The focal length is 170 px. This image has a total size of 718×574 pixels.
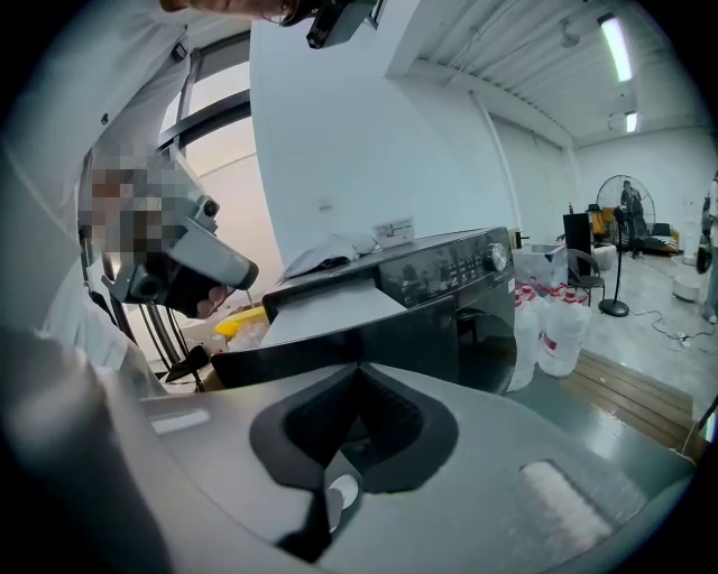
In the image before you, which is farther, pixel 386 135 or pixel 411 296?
pixel 386 135

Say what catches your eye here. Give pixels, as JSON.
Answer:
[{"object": "washing machine", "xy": [460, 331]}]

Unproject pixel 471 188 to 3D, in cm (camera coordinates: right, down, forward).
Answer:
(98.9, -79.4, 122.2)

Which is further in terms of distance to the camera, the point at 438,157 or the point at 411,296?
the point at 438,157

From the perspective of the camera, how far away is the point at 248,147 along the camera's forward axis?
1.084 meters

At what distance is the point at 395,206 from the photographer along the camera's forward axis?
1128 millimetres

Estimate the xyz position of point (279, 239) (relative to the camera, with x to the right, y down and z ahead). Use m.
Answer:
(-0.514, -0.259, 1.026)

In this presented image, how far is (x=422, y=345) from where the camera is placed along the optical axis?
122 mm

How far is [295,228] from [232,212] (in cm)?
68.2

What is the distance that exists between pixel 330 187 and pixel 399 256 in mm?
971

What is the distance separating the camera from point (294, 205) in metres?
1.009

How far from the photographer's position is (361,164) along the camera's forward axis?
1043 millimetres

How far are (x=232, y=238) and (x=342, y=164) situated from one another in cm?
104.6

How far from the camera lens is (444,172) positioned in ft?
3.793

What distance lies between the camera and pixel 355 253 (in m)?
0.494

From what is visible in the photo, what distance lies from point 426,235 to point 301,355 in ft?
4.186

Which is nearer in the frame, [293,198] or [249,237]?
[293,198]

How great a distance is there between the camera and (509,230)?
135.4 centimetres
